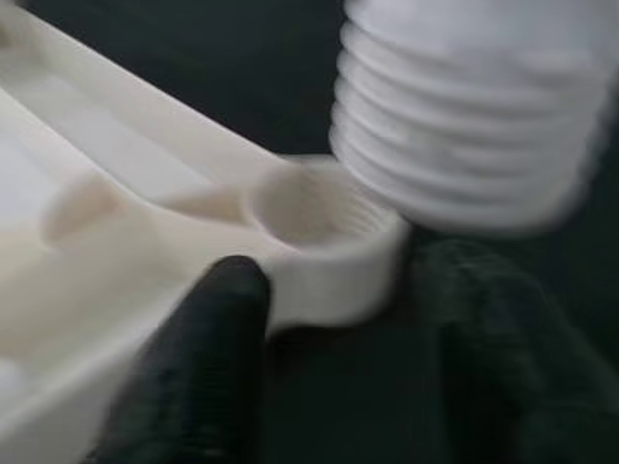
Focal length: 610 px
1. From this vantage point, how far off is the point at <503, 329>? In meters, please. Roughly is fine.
~0.07 meters
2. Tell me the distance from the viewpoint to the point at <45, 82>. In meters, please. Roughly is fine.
~0.32 meters
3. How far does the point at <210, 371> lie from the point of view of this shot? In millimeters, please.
~68 millimeters
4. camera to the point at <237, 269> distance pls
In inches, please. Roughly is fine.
~4 inches
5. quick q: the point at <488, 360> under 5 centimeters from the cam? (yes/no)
no
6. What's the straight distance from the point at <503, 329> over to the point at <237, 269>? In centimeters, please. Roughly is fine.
~4 centimeters
